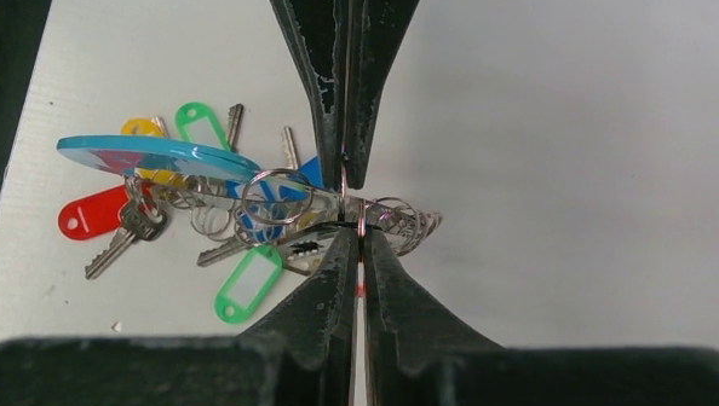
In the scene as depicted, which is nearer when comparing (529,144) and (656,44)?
(529,144)

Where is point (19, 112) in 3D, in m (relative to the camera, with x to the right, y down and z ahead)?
(-0.195, -0.052, 0.297)

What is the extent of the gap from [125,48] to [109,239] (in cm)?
11.3

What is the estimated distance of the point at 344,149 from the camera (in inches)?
6.00

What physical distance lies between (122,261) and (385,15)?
0.228 m

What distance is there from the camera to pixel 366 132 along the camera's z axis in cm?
14.8

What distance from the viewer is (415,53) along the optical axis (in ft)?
1.184

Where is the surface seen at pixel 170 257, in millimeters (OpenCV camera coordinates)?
(-107, 31, 296)

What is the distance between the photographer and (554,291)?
1.187 feet

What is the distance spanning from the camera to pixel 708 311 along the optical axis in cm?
39.6

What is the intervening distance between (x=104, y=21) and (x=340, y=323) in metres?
0.295

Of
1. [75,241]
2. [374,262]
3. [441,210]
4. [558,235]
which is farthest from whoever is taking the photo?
[558,235]

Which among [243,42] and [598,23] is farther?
[598,23]

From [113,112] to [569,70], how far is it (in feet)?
1.062

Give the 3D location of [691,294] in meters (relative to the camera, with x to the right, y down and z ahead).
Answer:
(0.254, 0.070, 0.394)

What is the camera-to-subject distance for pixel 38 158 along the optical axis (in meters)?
0.285

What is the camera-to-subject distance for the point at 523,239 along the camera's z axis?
362mm

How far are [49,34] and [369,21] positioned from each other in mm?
255

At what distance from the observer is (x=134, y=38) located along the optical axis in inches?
12.15

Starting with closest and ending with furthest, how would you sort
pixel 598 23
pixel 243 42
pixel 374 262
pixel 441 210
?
pixel 374 262 → pixel 243 42 → pixel 441 210 → pixel 598 23

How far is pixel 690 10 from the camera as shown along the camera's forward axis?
1.448 feet

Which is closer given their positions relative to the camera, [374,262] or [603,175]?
[374,262]
